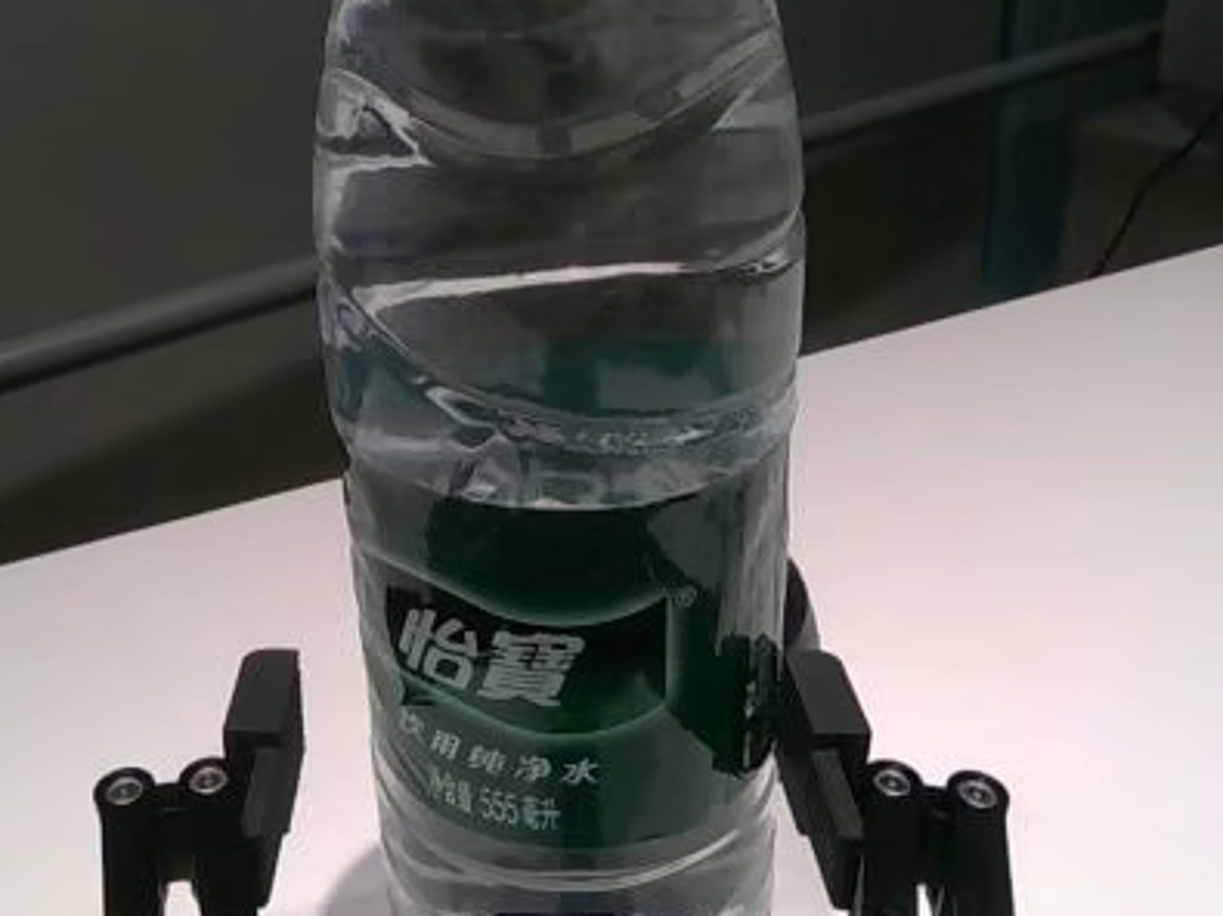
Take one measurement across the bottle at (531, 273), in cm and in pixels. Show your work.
Actual span ≈ 5.2 cm
Opposite edges: (323, 273), (800, 273)
Span in pixels = 800 − 323 = 477 px
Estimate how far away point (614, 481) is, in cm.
13.2
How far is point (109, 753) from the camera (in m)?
0.28
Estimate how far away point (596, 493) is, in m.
0.13
